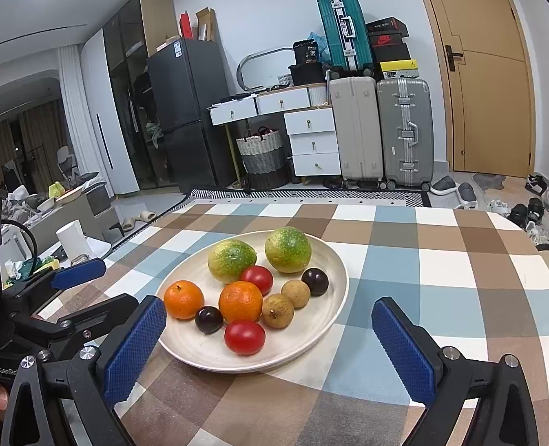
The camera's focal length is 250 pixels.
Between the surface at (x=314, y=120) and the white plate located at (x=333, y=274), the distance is 1.70 m.
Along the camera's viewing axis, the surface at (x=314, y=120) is 1.73 m out.
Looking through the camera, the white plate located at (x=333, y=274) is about 0.26 m away.
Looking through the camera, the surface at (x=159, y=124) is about 2.39 m away.
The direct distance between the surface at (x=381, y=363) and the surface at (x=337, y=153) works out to 1.79 m.
